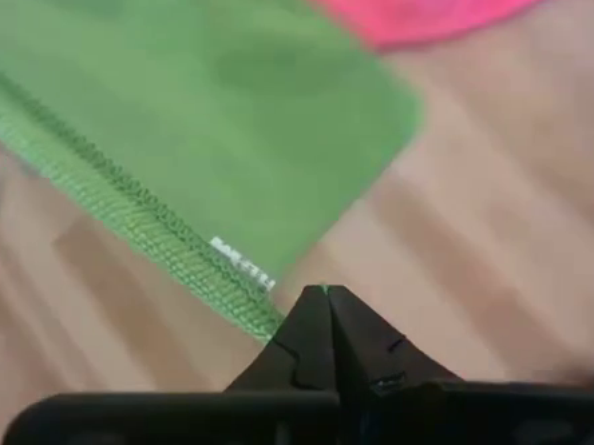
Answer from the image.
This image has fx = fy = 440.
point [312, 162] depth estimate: 0.352 m
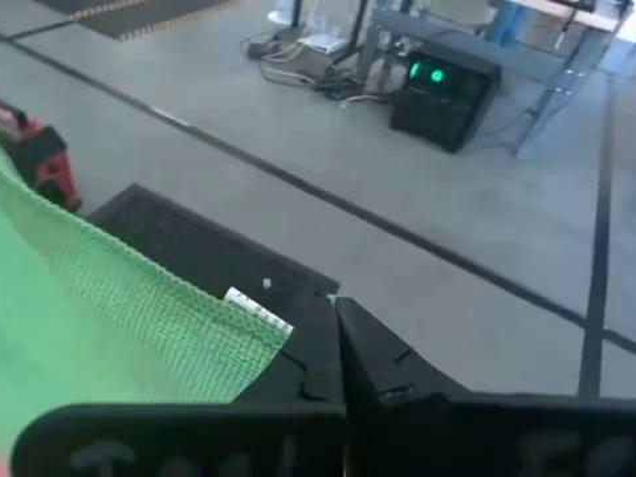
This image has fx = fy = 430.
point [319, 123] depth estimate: 2.655 m
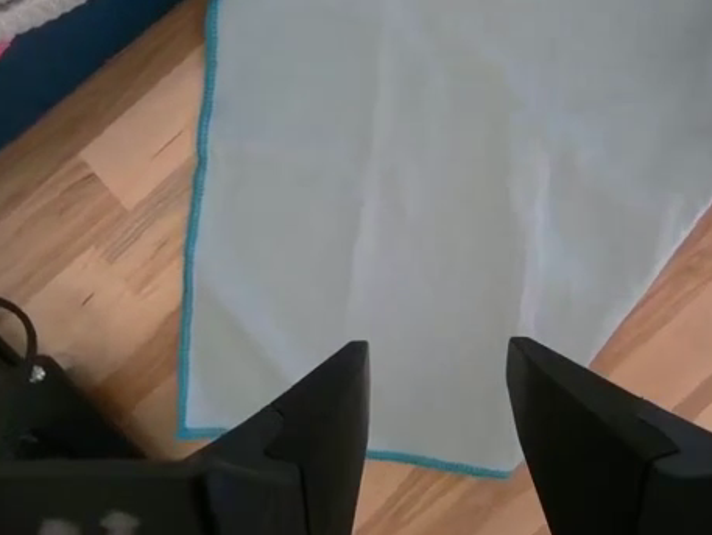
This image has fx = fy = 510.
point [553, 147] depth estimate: 0.295 m
